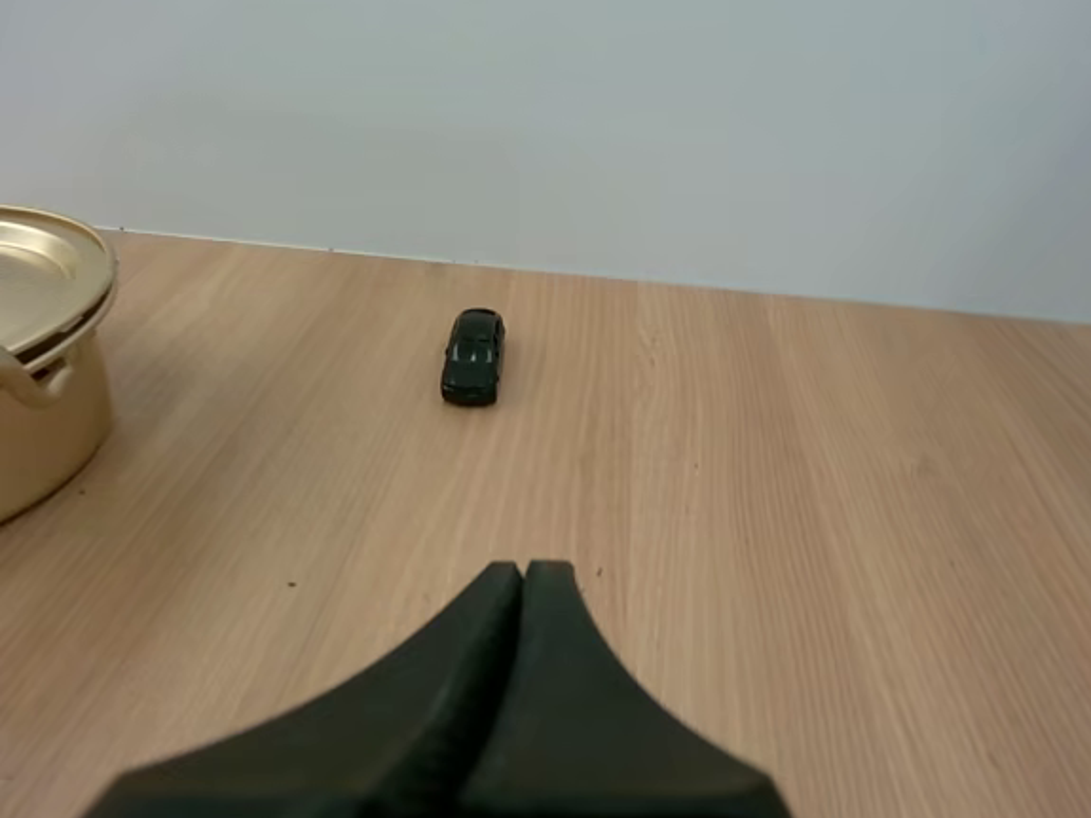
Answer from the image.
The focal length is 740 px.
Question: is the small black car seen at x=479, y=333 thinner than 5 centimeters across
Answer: Yes

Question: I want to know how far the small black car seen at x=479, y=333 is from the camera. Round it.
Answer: Approx. 38 centimeters

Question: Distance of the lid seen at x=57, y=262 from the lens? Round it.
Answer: Approx. 31 centimeters

